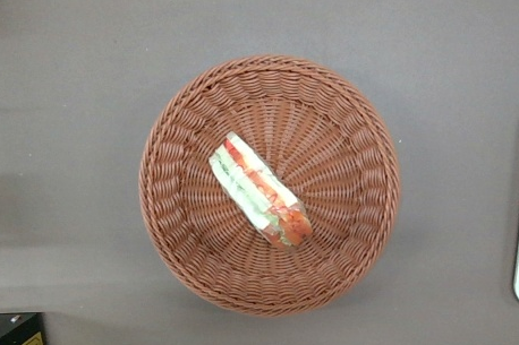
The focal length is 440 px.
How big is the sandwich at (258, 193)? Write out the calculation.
Actual size: about 14.7 cm
Edges: (217, 148), (302, 241)
Size in the image = sqrt((302 - 217)^2 + (241 - 148)^2) = 126 px
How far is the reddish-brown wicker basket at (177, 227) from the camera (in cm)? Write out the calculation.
Actual size: about 29.0 cm
Edges: (269, 55), (269, 316)
Size in the image = 316 - 55 = 261 px
Depth = focal length * actual size / size in the image = 440 * 29.0 / 261 = 48.9 cm
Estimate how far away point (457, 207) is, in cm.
55.0
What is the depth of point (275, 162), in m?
0.530
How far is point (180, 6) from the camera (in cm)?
50.6
